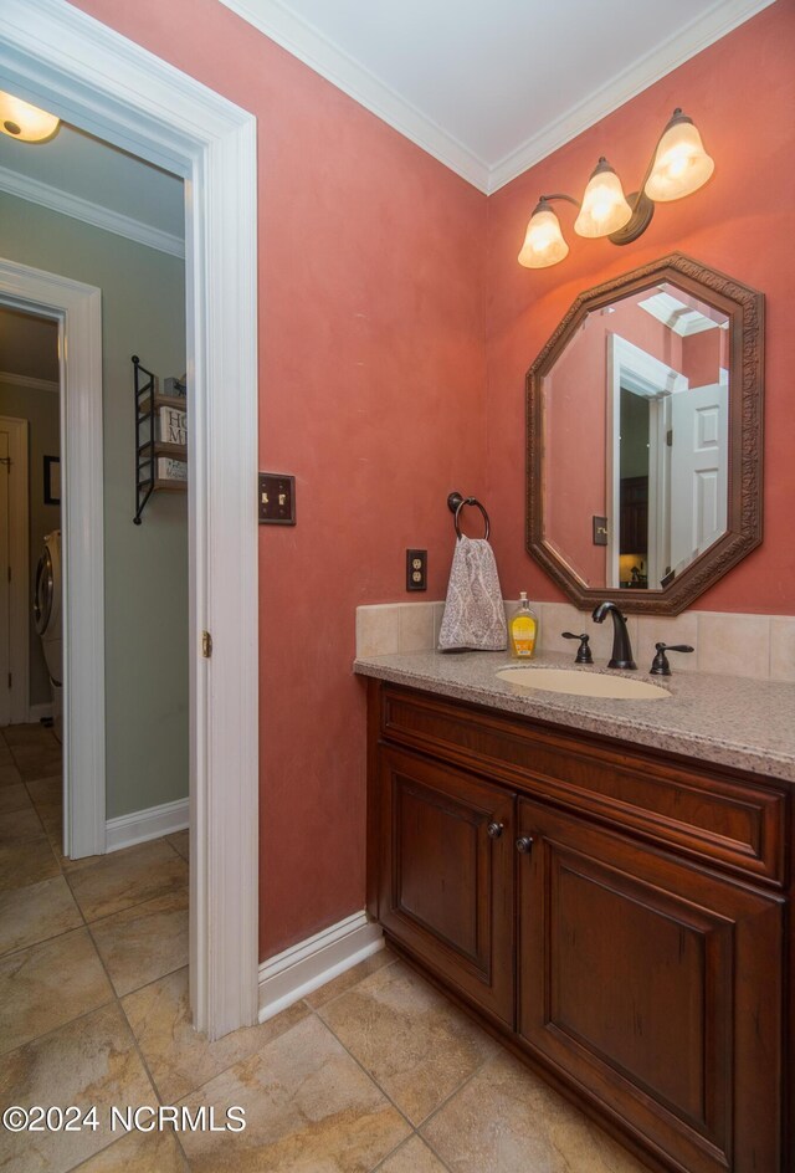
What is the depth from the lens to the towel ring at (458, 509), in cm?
173.5
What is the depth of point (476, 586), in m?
1.622
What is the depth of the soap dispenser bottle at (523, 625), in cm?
154.8
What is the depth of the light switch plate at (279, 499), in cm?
130.3
